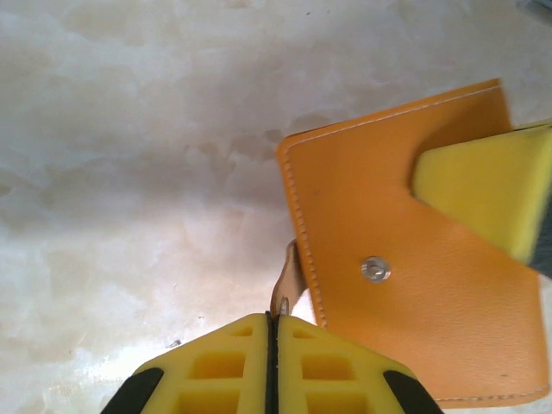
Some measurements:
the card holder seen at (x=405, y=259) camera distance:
12 cm.
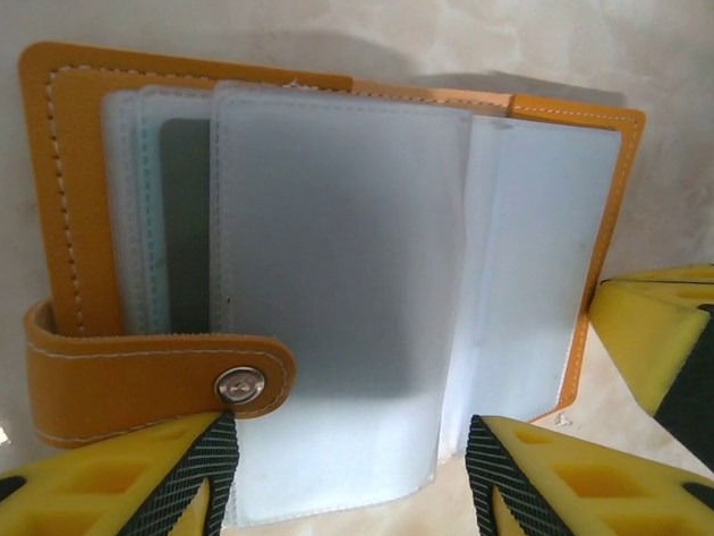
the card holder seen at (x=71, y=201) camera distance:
7 cm.
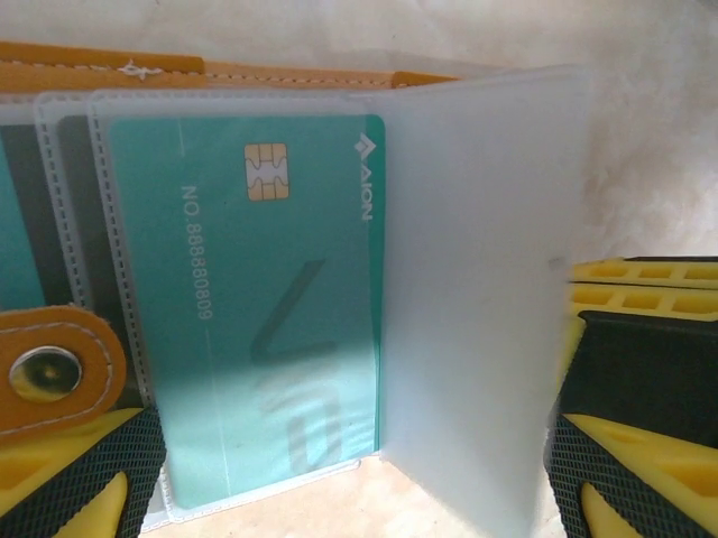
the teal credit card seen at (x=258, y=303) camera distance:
9 cm.
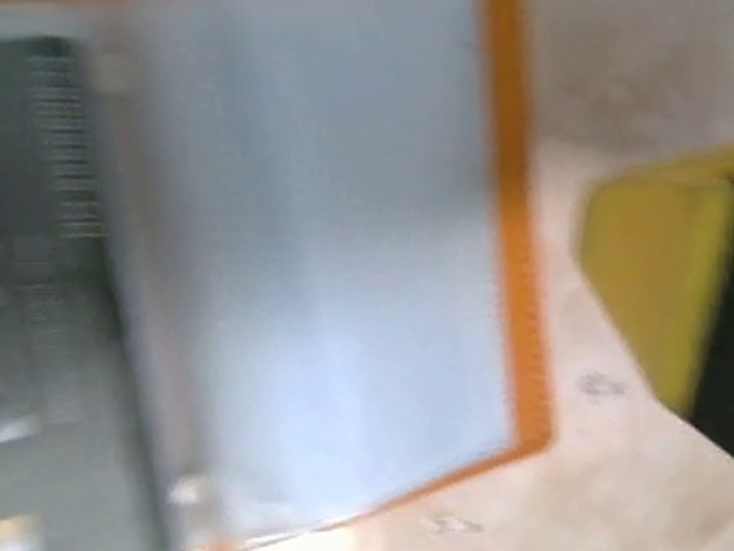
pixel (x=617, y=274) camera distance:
14 cm.
